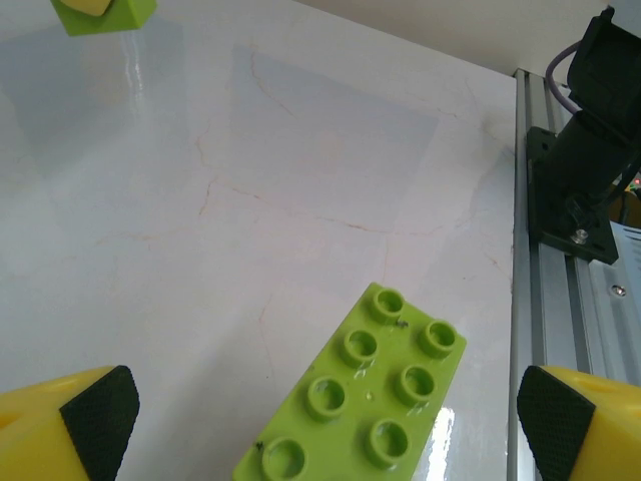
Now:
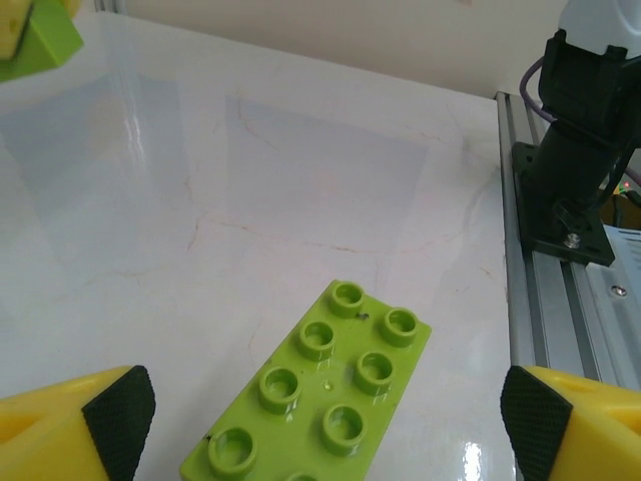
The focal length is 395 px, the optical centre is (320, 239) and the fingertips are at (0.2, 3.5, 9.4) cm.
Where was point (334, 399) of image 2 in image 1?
[376, 410]
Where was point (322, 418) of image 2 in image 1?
[368, 431]
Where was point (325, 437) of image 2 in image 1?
[370, 450]
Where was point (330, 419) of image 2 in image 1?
[375, 433]
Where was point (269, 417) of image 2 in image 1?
[315, 425]
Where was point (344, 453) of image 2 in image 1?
[385, 467]
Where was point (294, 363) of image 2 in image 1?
[339, 373]
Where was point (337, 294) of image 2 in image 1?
[378, 300]
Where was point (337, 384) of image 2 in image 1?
[377, 394]
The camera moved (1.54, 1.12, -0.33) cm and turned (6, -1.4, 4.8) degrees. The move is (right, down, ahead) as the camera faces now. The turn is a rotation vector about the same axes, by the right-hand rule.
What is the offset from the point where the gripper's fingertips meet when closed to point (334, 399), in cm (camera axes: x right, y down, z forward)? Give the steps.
In image 1: (376, 410)
Lens distortion: small
Without the rotation = (376, 410) rotated by (-6, 1.4, -4.8) degrees = (406, 456)
Disparity in x = 406 - 334 = 72 px
Pixels from centre = 406 - 320 = 86 px
Depth = (focal length × move right - pixels from centre × move ahead) / disparity = (395 × 1.54 - 86 × (-0.33)) / 72 = (608.3 - (-28.38)) / 72 = 636.68 / 72 = 8.8 cm
Right of the camera = (x - centre x) × depth / focal length = (334 - 320) × 8.8 / 395 = 0.3 cm
Down from the camera = (y - centre y) × depth / focal length = (399 - 239) × 8.8 / 395 = 3.6 cm
Offset = (right, down, depth) - fingertips = (0.3, 3.6, 8.8) - (0.2, 3.5, 9.4) = (0.1, 0.1, -0.6) cm
Between the fingers? yes
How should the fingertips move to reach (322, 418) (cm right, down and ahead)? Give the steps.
In image 1: (368, 431)
Lens distortion: small
Without the rotation = (368, 431) rotated by (-6, 1.4, -4.8) degrees = (400, 480)
Disparity in x = 400 - 322 = 78 px
Pixels from centre = 400 - 320 = 80 px
Depth = (focal length × move right - pixels from centre × move ahead) / disparity = (395 × 1.54 - 80 × (-0.33)) / 78 = (608.3 - (-26.4)) / 78 = 634.7 / 78 = 8.1 cm
Right of the camera = (x - centre x) × depth / focal length = (322 - 320) × 8.1 / 395 = 0.0 cm
Down from the camera = (y - centre y) × depth / focal length = (418 - 239) × 8.1 / 395 = 3.7 cm
Offset = (right, down, depth) - fingertips = (0.0, 3.7, 8.1) - (0.2, 3.5, 9.4) = (-0.2, 0.2, -1.3) cm
Between the fingers? yes
